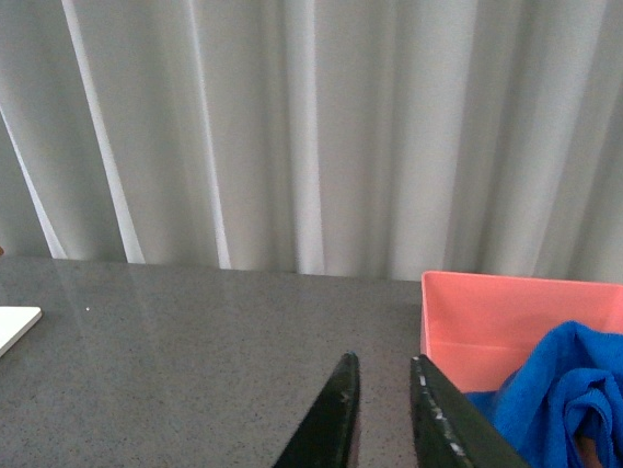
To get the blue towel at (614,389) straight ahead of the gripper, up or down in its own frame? Go down.
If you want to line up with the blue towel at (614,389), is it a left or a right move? Going by the photo, right.
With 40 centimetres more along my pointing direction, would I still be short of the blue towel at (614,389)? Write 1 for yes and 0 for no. 0
